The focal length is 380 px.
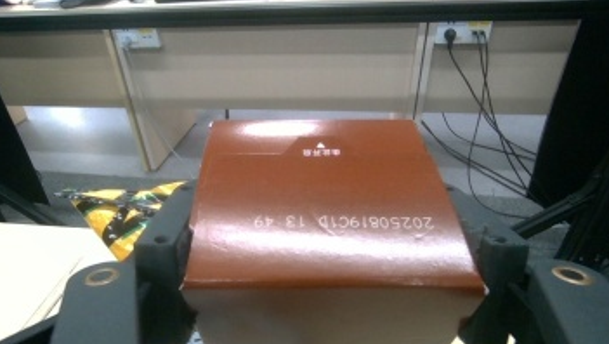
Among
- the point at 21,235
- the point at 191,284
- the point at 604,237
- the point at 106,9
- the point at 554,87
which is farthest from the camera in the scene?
the point at 554,87

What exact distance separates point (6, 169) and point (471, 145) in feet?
6.460

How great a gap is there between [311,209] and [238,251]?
0.017 meters

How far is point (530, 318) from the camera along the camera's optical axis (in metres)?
0.068

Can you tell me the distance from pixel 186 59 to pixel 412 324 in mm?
1530

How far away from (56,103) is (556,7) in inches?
69.41

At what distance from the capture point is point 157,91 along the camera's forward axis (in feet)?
5.006

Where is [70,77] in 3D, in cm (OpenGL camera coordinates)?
(-96.3, 39.0, -149.0)

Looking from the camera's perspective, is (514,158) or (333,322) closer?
(333,322)

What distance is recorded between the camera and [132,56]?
57.09 inches

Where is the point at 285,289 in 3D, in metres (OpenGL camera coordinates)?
(-0.003, -0.021, -0.066)

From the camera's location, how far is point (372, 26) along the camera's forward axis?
4.393 ft

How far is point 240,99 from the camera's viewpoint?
152.5 cm

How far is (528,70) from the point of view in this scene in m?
1.345

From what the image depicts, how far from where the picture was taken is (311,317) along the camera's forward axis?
0.073 metres

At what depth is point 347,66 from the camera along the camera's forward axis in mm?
1421

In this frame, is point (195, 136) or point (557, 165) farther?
point (195, 136)
